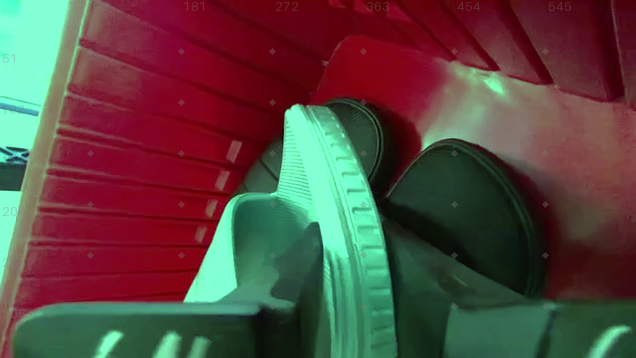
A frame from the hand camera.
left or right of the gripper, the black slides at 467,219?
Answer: Right.
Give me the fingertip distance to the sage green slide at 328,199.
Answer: 0.8 in.
